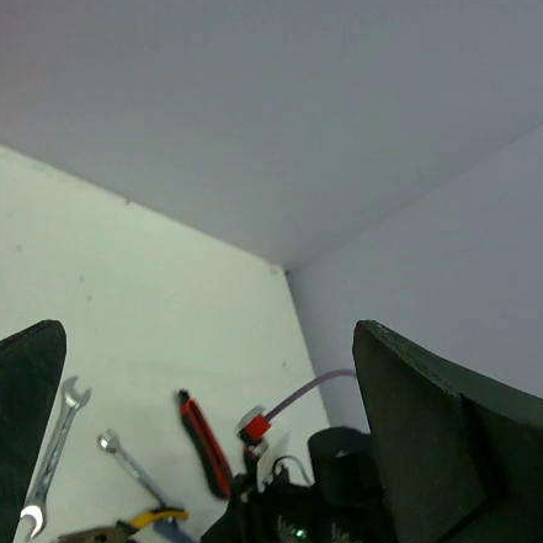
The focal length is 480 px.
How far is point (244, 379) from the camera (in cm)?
79.1
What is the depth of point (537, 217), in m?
0.780
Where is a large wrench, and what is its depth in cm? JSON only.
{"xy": [73, 399], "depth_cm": 53.7}
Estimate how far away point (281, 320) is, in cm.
97.2
